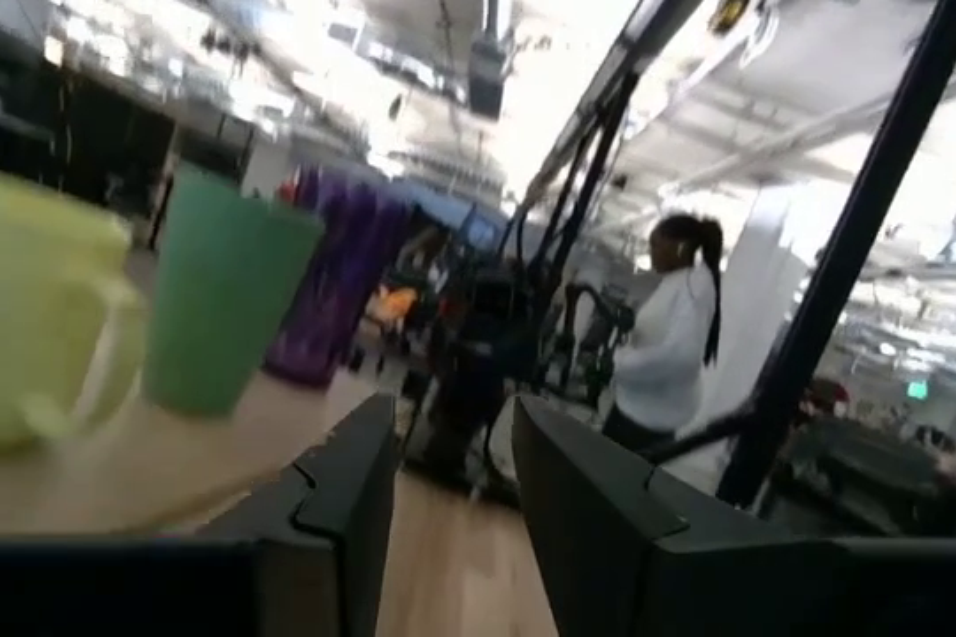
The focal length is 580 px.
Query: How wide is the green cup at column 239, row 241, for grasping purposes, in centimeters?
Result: Roughly 6.9 cm.
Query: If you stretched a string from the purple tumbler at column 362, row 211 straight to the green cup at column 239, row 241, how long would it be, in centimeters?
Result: About 15.0 cm.
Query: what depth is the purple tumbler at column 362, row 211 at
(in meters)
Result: Around 0.425 m.
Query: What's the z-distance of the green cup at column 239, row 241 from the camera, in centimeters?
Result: It's 28.9 cm away.
